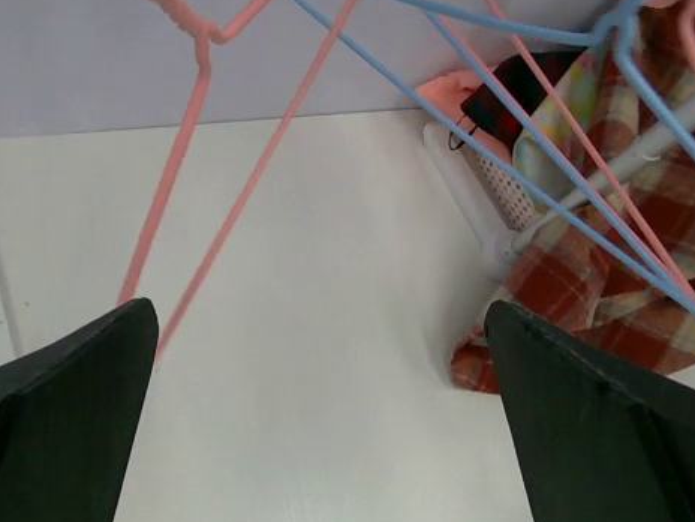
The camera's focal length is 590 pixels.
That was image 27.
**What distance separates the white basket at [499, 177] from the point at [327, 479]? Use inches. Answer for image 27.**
14.8 inches

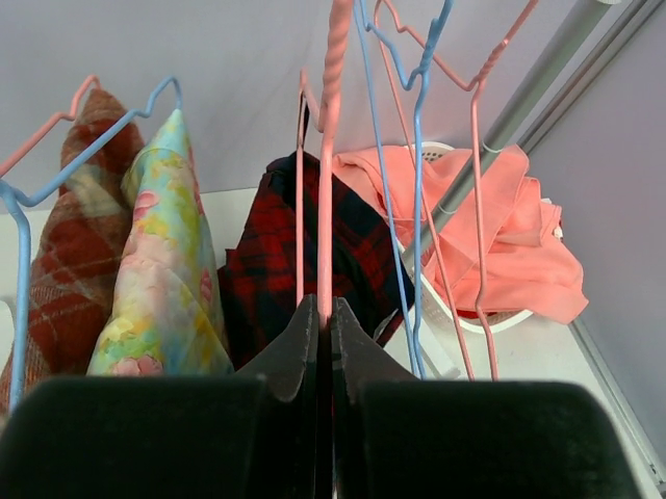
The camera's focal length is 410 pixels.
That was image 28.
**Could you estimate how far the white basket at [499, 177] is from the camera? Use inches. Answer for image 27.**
26.6 inches

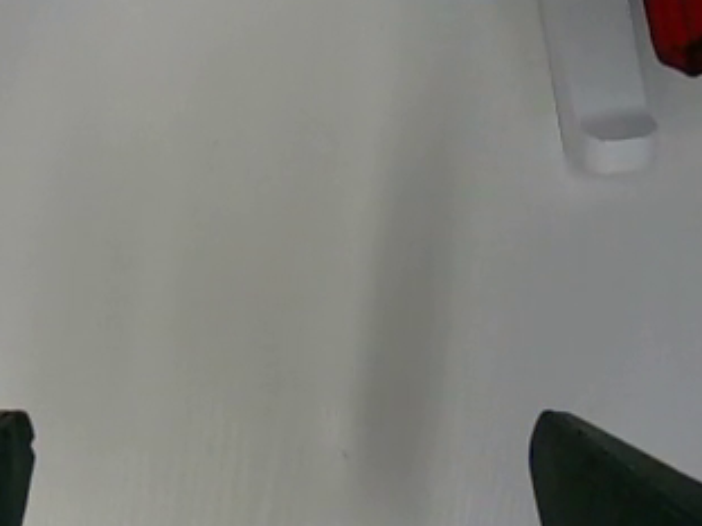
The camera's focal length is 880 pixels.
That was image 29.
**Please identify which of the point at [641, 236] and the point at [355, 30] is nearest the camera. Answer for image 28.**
the point at [355, 30]

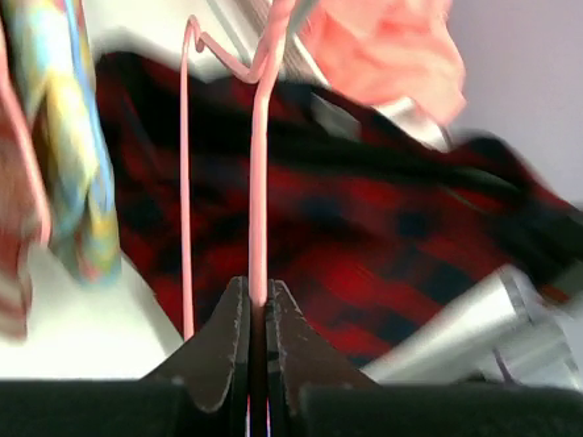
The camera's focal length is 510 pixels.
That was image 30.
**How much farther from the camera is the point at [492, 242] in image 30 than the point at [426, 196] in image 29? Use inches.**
2.7 inches

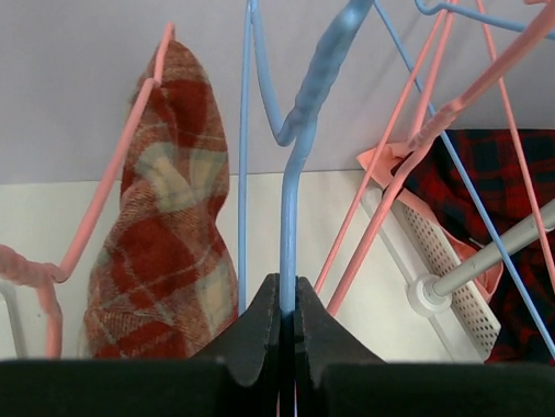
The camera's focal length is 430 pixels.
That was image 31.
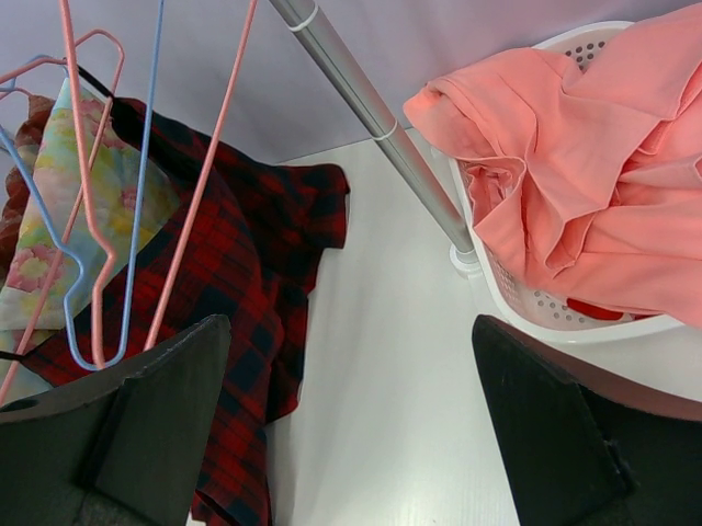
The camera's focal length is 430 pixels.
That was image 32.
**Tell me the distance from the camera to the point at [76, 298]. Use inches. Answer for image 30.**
21.7 inches

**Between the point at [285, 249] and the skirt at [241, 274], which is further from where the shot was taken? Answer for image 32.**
the point at [285, 249]

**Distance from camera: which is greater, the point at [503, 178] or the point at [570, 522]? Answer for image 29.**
the point at [503, 178]

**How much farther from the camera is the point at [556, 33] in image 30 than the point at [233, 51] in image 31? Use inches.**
13.7 inches

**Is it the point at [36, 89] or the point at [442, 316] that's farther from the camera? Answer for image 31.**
the point at [442, 316]

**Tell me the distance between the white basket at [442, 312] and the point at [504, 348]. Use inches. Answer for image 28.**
6.4 inches

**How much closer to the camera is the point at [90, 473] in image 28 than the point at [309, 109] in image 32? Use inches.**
24.8 inches

